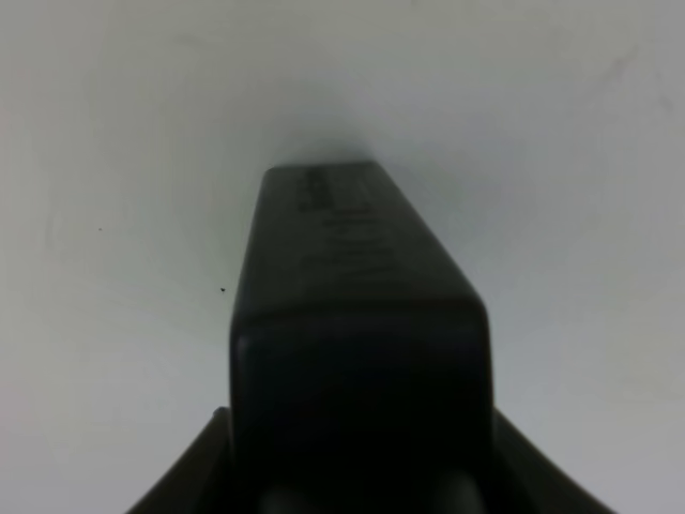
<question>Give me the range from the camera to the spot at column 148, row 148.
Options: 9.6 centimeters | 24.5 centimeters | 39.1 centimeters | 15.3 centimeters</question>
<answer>15.3 centimeters</answer>
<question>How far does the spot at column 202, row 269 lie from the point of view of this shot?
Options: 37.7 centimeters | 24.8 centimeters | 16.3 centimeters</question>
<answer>16.3 centimeters</answer>
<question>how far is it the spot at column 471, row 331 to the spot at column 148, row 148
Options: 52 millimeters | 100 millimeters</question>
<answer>100 millimeters</answer>
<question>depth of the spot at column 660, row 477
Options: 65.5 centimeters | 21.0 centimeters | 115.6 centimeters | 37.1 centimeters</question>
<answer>21.0 centimeters</answer>
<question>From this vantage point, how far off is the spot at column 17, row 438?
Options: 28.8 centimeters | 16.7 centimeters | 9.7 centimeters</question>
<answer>16.7 centimeters</answer>
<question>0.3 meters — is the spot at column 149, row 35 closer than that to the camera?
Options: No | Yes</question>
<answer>Yes</answer>
